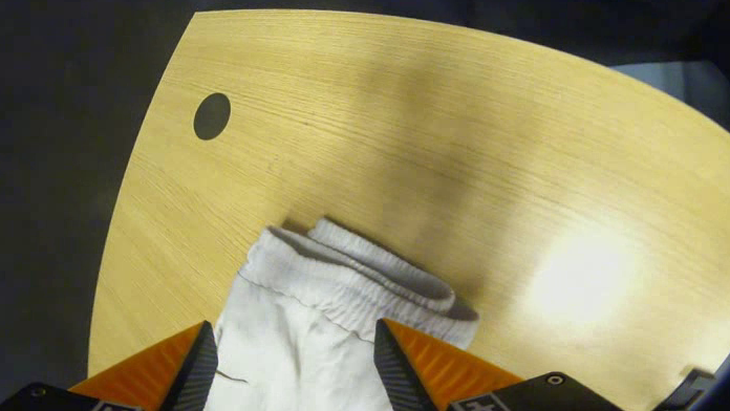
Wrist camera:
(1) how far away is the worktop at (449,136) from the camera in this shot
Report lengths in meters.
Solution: 0.226 m
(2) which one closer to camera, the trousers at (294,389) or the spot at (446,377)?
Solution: the spot at (446,377)
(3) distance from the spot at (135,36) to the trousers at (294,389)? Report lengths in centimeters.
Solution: 47.3 cm
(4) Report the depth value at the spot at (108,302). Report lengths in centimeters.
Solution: 35.2 cm
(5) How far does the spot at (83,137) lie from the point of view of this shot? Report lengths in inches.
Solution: 11.4 in
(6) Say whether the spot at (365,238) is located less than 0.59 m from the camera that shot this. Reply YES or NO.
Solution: YES
